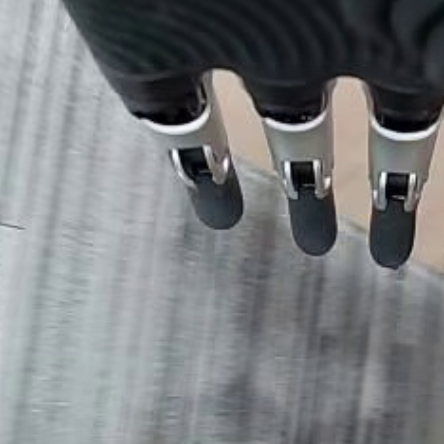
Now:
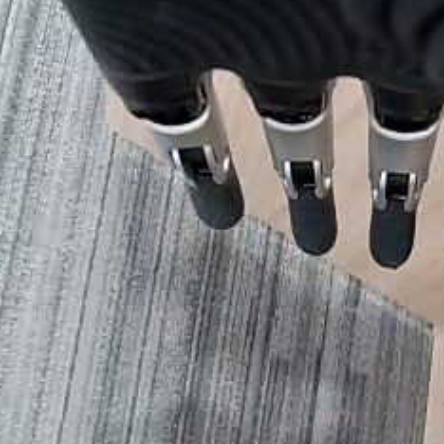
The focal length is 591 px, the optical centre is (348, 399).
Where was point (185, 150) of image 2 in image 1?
on the gripper
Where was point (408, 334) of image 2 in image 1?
out of view
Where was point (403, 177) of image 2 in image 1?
on the gripper
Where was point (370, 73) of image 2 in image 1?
on the gripper
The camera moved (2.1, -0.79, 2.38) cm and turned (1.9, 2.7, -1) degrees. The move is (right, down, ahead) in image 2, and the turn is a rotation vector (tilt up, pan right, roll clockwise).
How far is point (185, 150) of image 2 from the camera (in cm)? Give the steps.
Same point in image 1: it moves with the camera, so can't triangulate
Depth by eye ~ 14.7 cm
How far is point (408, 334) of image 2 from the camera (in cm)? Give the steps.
Same point in image 1: out of view, so can't triangulate
Depth by eye ~ 73.1 cm
